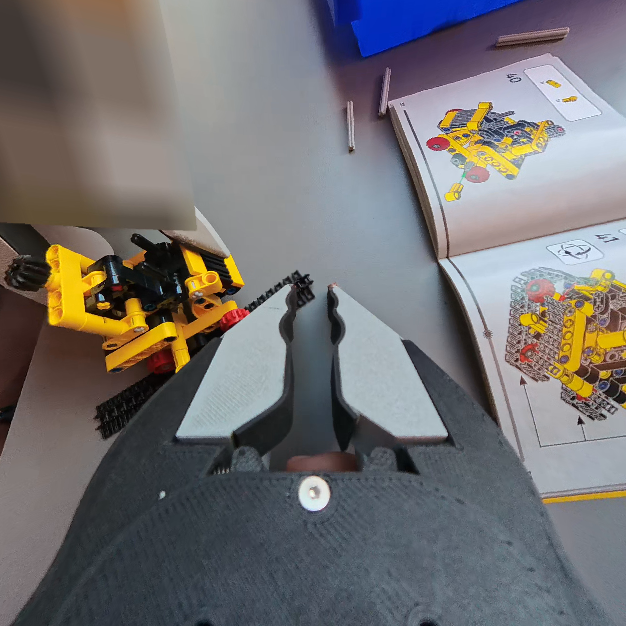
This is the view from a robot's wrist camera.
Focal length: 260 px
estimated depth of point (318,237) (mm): 167
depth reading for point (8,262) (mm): 122
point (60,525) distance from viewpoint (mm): 152
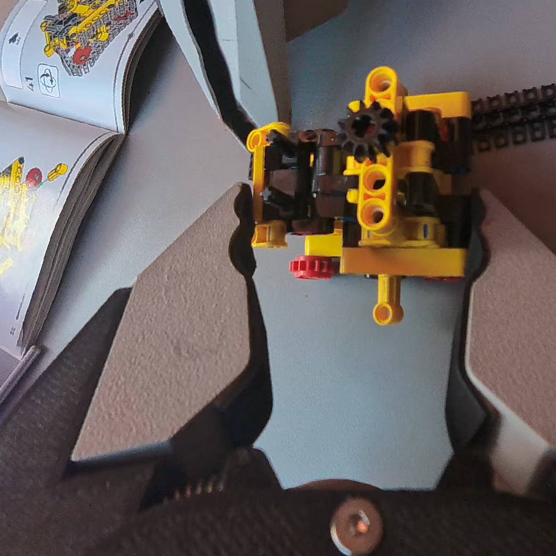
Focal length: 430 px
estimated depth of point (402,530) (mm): 51
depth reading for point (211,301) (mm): 92
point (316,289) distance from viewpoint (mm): 173
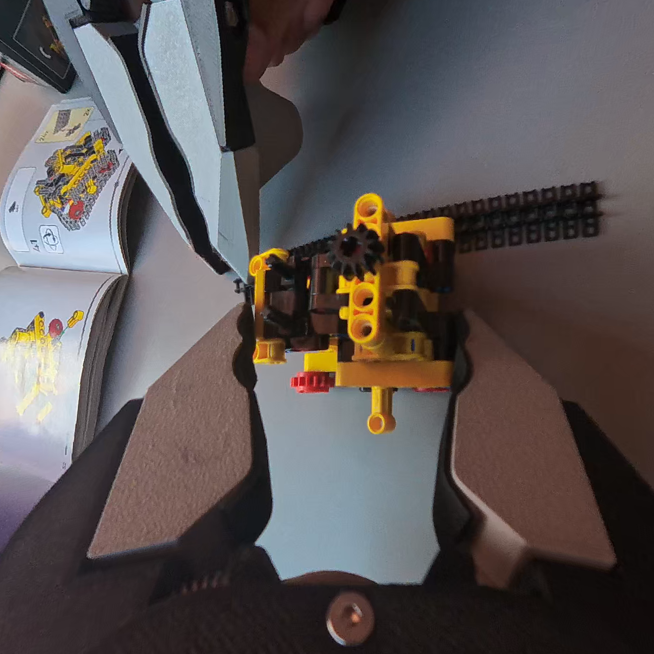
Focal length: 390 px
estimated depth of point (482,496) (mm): 65
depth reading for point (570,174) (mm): 148
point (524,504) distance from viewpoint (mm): 64
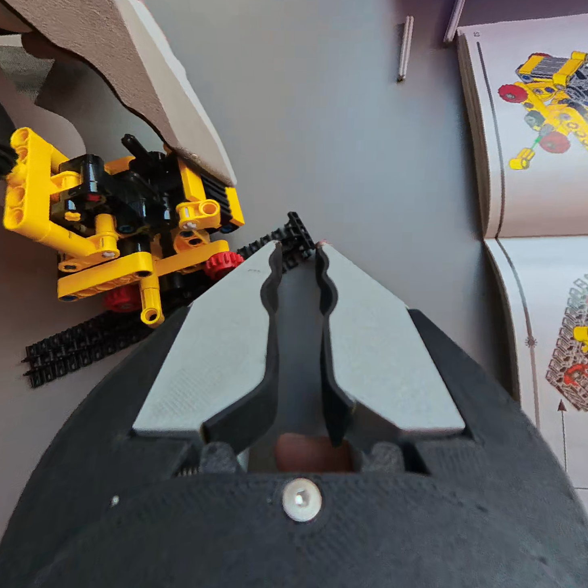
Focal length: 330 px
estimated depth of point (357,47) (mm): 175
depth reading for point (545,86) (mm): 141
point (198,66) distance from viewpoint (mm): 190
